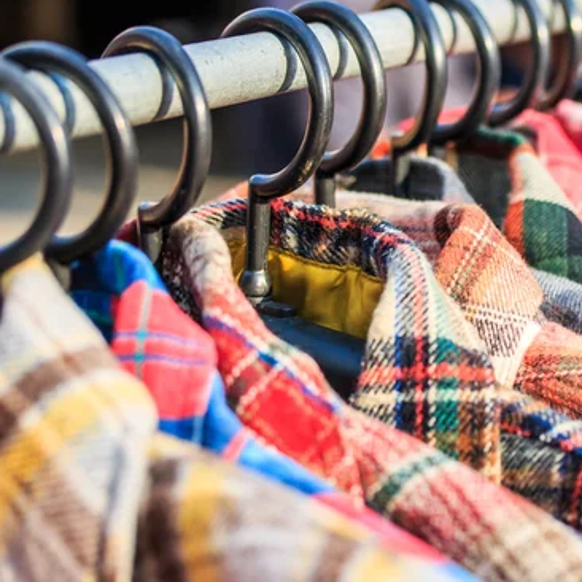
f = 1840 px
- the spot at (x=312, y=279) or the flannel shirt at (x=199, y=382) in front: the flannel shirt at (x=199, y=382)
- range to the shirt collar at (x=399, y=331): 641 mm
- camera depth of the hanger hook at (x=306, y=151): 686 mm
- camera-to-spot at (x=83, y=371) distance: 559 mm
